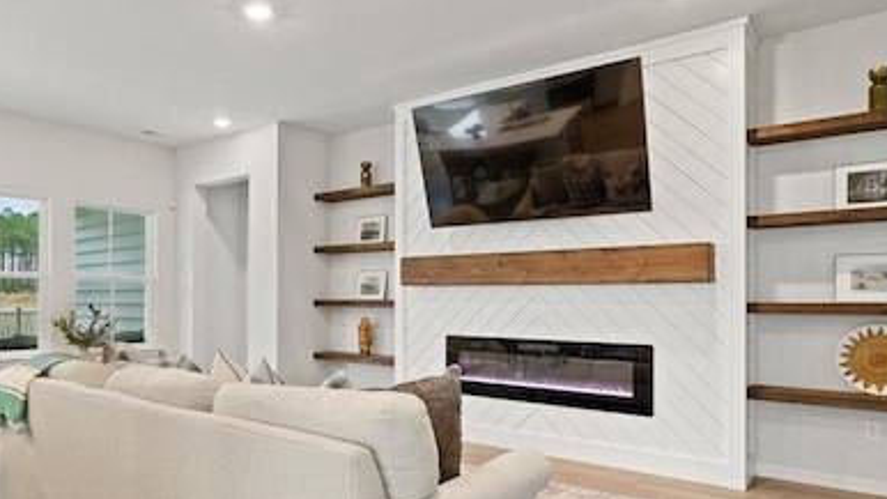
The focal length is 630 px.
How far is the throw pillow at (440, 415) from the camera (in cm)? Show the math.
Edges: (448, 367), (447, 481)
True span ≈ 33.8 cm
Span in pixels = √((448 - 447)² + (481 - 367)²) = 114 px
Distance = focal length × true span / span in pixels = 630 × 33.8 / 114 = 186.8 cm
